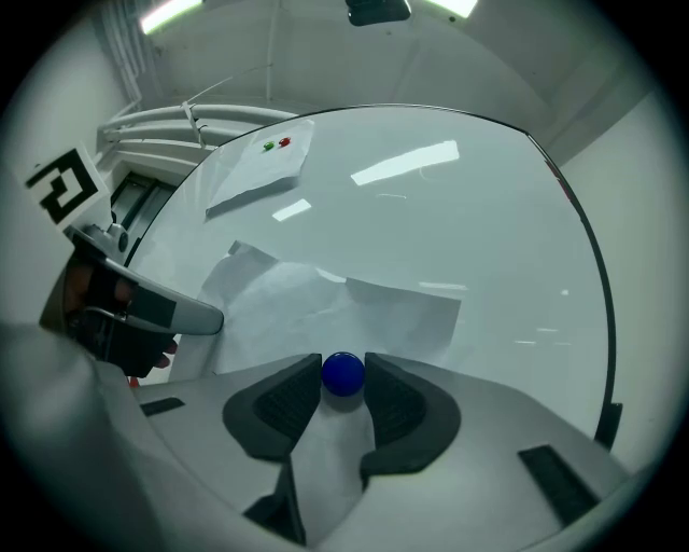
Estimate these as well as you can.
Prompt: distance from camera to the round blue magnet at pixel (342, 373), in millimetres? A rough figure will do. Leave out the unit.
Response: 100

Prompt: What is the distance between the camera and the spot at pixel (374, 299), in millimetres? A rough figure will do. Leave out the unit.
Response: 117

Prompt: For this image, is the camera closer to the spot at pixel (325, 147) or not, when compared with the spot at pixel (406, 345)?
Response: Nope

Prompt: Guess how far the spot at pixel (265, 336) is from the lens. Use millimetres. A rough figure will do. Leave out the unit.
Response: 121

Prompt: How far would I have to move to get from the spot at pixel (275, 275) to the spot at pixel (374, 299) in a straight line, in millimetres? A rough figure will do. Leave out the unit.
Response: 90

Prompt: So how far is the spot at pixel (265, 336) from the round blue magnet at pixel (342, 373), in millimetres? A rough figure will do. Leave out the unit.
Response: 69

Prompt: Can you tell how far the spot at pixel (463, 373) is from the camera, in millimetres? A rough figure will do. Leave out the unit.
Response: 84

